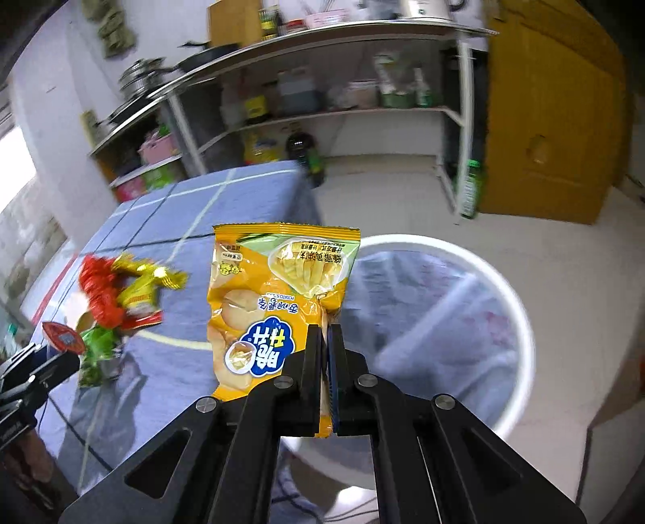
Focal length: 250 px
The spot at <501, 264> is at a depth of 67 cm.
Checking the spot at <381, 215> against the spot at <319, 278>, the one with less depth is the spot at <319, 278>.
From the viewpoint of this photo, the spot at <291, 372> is 9 cm away.
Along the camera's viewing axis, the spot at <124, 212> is 48 cm out.
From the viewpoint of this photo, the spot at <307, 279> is 14 cm away.
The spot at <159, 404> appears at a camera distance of 15 cm.
